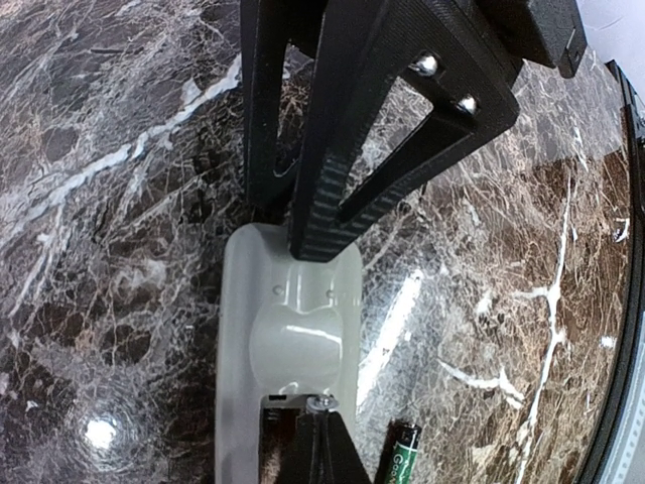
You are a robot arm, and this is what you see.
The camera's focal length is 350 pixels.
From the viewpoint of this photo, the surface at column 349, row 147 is 0.077 metres away.
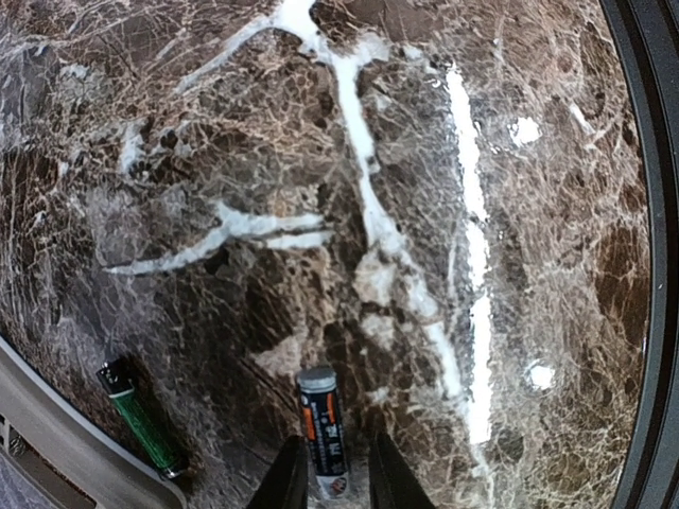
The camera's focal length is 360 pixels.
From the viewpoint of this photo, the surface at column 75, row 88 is 0.100 metres away.
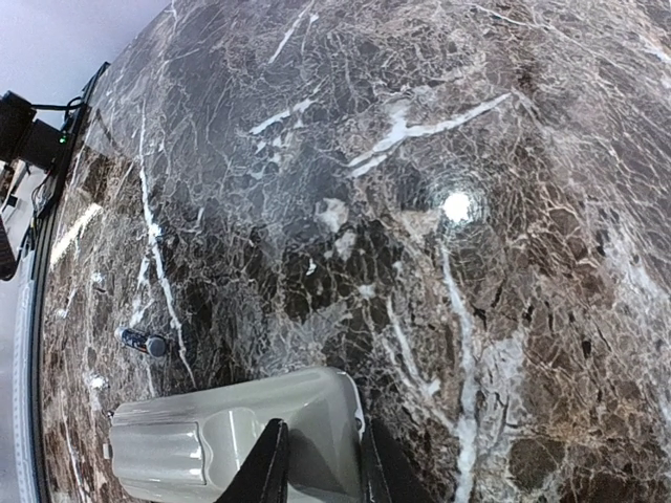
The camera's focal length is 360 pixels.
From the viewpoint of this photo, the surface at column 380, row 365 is 0.111 metres away.
